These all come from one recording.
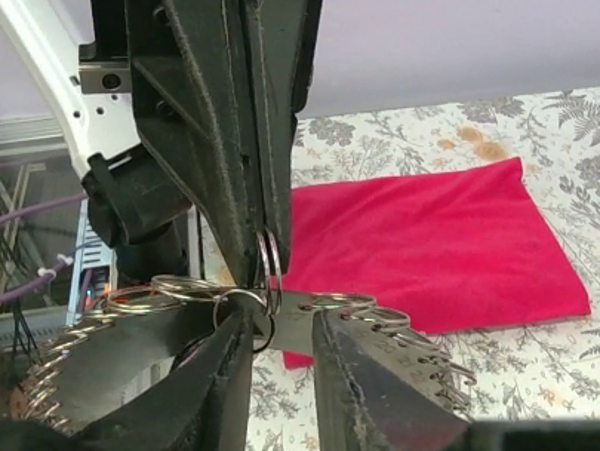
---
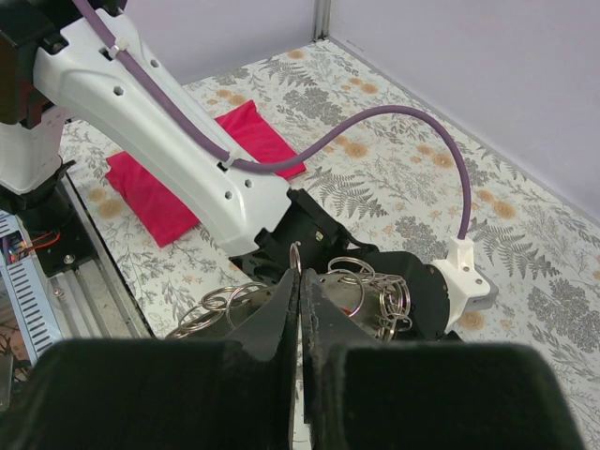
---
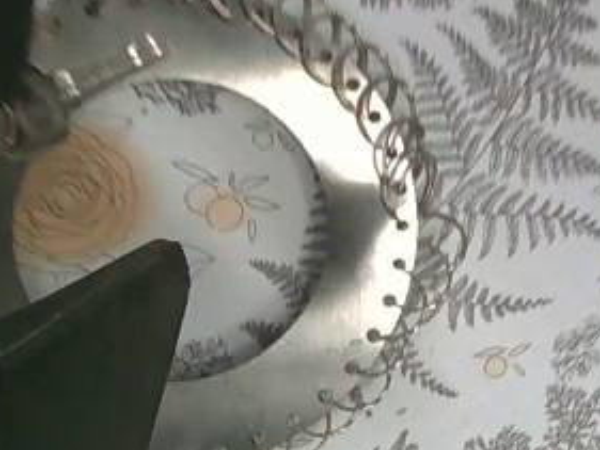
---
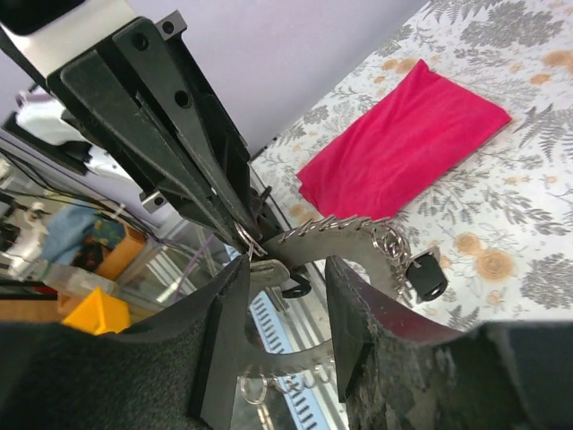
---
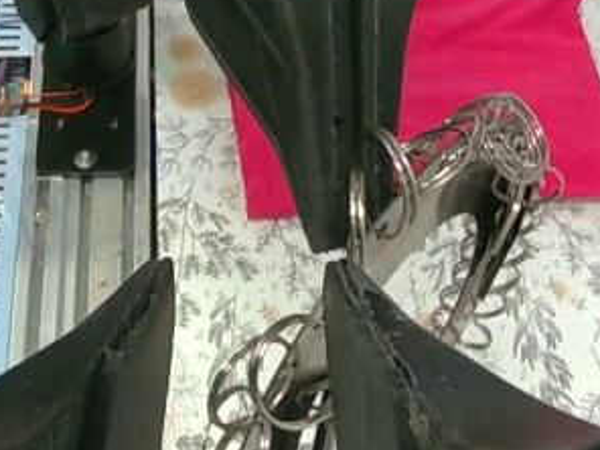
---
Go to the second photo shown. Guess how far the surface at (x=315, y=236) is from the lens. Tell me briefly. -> The depth is 29.1 cm.
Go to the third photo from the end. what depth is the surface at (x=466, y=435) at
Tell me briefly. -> I'd say 26.9 cm.
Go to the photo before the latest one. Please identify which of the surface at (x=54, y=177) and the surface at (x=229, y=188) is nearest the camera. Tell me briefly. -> Looks like the surface at (x=229, y=188).
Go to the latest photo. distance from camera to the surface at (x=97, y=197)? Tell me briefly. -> The depth is 55.4 cm.
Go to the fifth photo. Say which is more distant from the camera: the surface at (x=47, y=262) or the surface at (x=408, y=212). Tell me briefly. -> the surface at (x=47, y=262)
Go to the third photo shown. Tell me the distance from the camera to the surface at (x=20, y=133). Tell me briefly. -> About 23.9 cm from the camera.
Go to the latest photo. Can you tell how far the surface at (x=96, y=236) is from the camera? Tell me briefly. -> It's 54.0 cm away.
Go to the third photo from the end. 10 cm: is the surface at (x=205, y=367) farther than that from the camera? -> Yes
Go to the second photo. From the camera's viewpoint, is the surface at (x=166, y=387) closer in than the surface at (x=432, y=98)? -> Yes
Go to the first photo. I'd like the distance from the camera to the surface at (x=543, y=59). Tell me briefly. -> That's 85.2 cm.
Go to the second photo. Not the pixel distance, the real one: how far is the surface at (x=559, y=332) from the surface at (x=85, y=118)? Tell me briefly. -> Roughly 62.0 cm in a straight line.
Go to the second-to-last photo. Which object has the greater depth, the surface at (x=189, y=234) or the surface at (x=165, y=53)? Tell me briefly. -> The more distant is the surface at (x=189, y=234).
